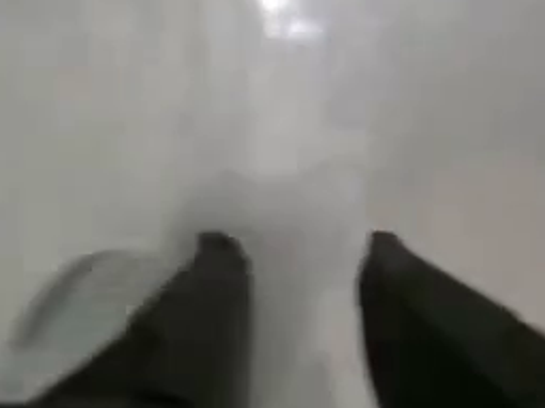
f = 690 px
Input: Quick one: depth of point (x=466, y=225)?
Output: 185 mm.
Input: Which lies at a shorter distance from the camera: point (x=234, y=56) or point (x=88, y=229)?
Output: Point (x=234, y=56).
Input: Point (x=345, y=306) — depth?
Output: 201 mm.
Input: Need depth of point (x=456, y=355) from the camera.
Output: 70 mm.
